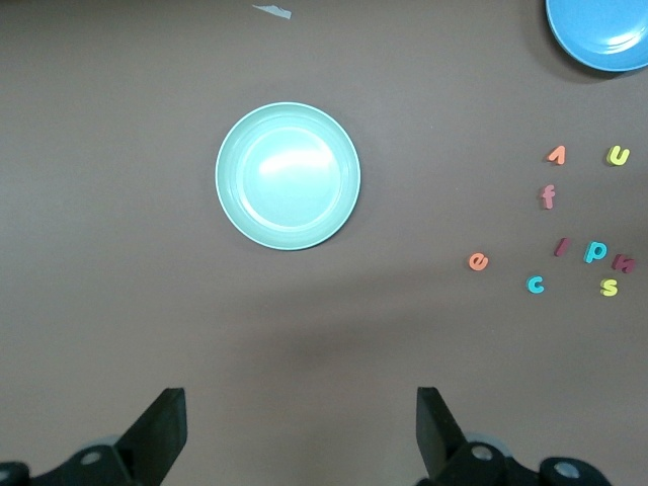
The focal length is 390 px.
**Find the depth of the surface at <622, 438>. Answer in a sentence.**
Relative to the camera, the surface at <622, 438> sits at a depth of 59.6 centimeters.

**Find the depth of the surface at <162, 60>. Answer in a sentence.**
Relative to the camera, the surface at <162, 60> sits at a depth of 53.5 centimeters.

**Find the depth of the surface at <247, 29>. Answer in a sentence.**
Relative to the camera, the surface at <247, 29> sits at a depth of 52.9 centimeters.

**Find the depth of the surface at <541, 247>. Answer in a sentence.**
Relative to the camera, the surface at <541, 247> sits at a depth of 56.1 centimeters.

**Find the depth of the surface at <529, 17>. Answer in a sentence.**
Relative to the camera, the surface at <529, 17> sits at a depth of 52.2 centimeters.

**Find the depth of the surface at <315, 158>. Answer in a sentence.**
Relative to the camera, the surface at <315, 158> sits at a depth of 54.2 centimeters.

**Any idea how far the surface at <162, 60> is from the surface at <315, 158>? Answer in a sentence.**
A straight line from the surface at <162, 60> to the surface at <315, 158> would be 25.0 centimeters long.

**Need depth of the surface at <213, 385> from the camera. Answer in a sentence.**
The surface at <213, 385> lies at roughly 59.3 centimeters from the camera.

